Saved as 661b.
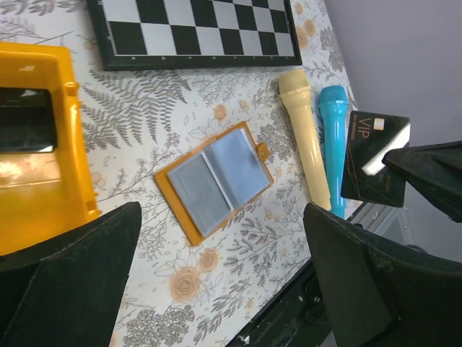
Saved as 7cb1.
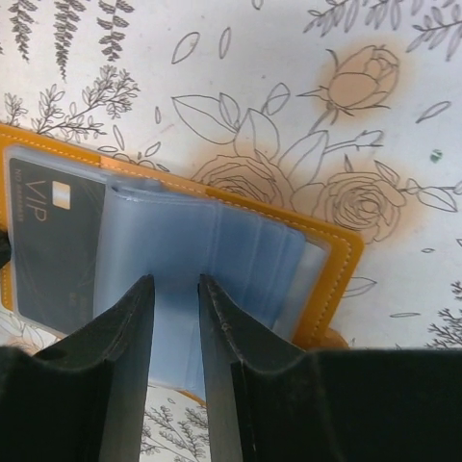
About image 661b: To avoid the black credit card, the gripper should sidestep left.
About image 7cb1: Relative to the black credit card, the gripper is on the right.
